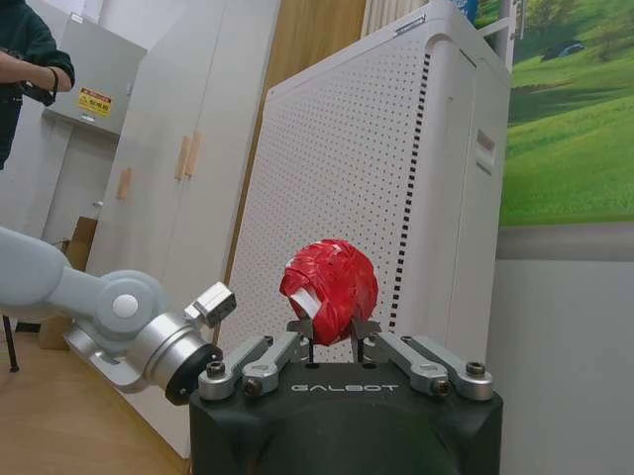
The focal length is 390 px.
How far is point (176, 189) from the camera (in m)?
1.376
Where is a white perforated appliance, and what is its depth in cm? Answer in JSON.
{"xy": [381, 145], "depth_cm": 69.3}
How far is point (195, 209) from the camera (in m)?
1.222
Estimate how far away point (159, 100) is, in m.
1.796
